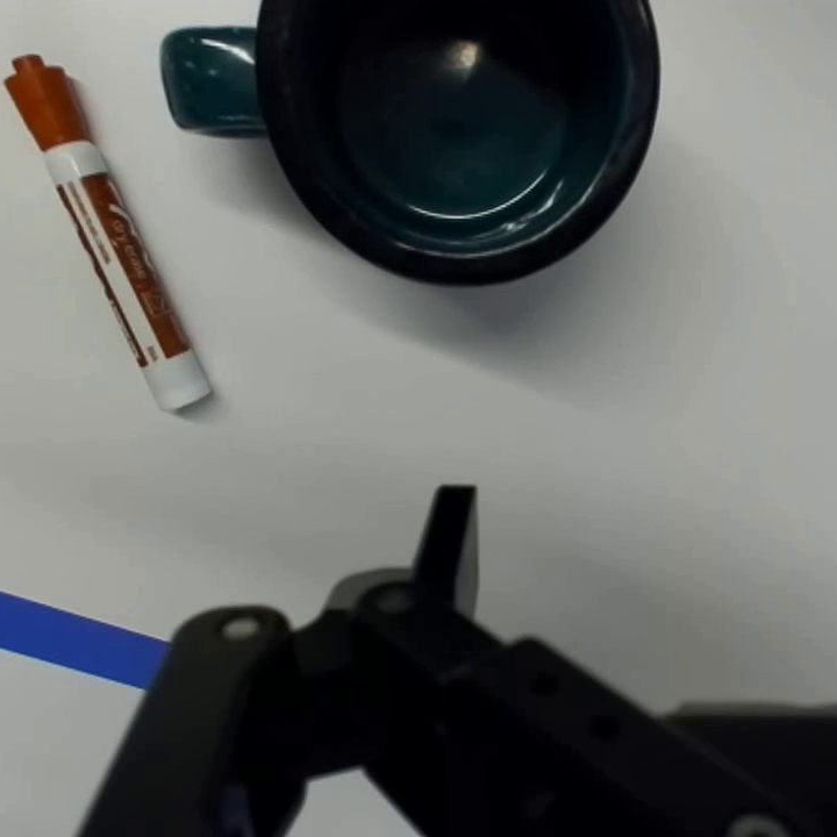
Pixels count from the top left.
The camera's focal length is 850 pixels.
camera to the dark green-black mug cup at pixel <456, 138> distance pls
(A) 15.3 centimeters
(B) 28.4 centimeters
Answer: (B) 28.4 centimeters
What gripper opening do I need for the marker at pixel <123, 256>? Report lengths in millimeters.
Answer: 18 millimeters
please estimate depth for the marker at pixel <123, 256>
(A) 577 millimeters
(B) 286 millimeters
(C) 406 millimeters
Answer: (B) 286 millimeters
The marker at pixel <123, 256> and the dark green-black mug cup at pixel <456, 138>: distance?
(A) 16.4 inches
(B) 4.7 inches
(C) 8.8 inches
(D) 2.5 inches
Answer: (B) 4.7 inches
